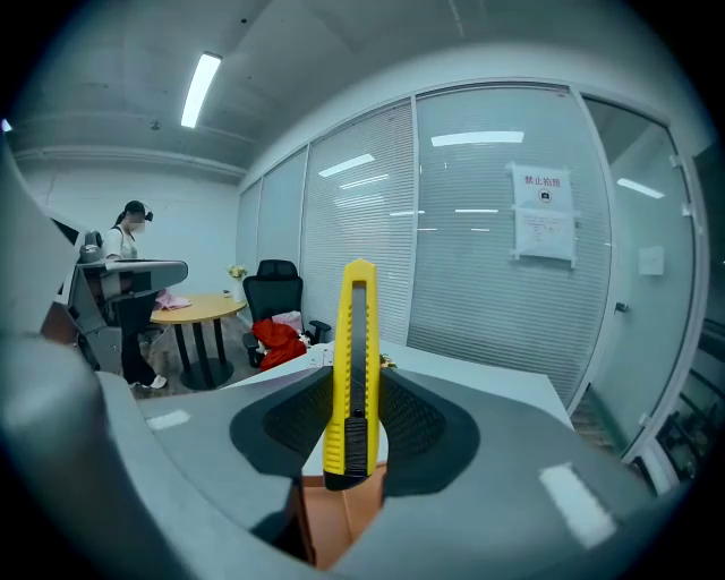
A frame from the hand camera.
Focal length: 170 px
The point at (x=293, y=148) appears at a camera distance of 151.8 centimeters.
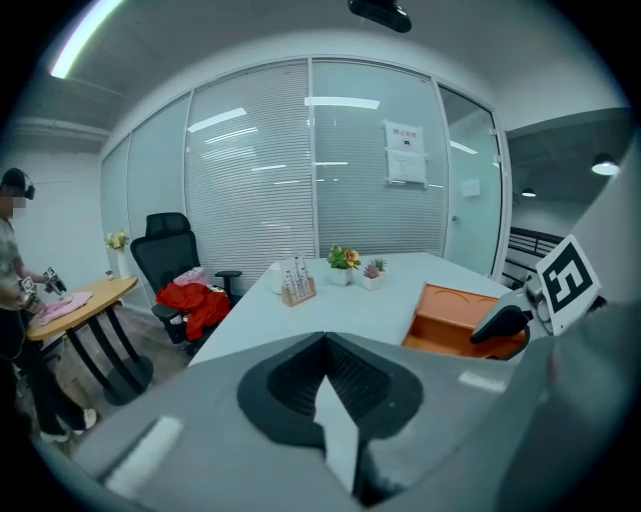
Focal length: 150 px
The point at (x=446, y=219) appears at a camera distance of 102.3 centimeters.
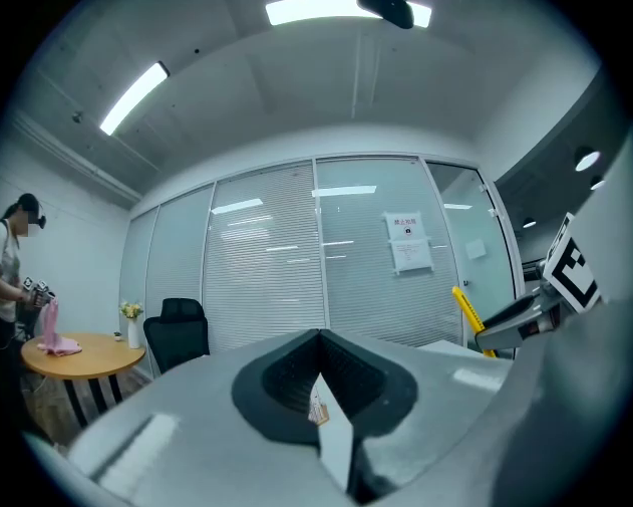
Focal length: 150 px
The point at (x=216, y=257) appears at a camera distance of 118.1 centimeters.
